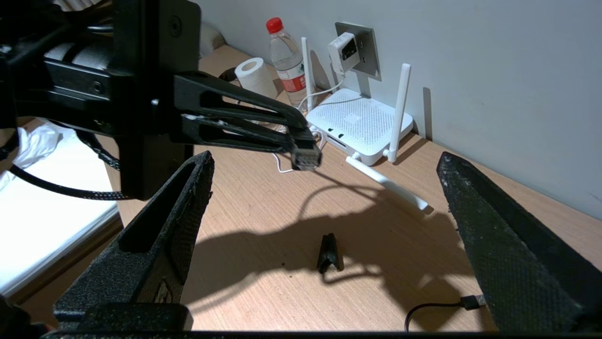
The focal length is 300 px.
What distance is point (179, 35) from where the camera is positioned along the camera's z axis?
0.549ft

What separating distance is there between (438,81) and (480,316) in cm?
32.1

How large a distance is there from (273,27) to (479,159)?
1.465ft

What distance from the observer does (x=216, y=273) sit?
1.659 ft

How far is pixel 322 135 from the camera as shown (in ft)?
2.011

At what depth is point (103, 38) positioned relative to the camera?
0.161 metres

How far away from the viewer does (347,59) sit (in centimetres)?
55.1

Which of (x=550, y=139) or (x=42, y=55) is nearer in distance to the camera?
(x=42, y=55)

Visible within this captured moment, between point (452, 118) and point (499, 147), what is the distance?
0.078 metres

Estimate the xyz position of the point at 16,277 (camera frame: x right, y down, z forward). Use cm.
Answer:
(-88.2, 32.6, 92.2)

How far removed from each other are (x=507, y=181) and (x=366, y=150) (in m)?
0.213

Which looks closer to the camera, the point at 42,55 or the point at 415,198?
the point at 42,55

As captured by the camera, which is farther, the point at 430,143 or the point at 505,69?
the point at 430,143

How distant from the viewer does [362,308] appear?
1.305ft

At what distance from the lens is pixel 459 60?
40.5 centimetres

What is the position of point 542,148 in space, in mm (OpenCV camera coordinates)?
(306, -29, 391)

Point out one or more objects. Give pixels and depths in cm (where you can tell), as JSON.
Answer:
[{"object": "white adapter", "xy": [343, 51], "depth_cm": 53.6}, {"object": "grey wall socket", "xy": [366, 53], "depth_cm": 54.4}, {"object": "black clip", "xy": [328, 254], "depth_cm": 44.2}, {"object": "white router", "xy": [358, 123], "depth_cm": 56.7}, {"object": "USB-tipped cable", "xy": [470, 300]}, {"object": "paper roll", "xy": [255, 75], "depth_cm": 75.9}]

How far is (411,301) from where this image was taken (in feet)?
1.259
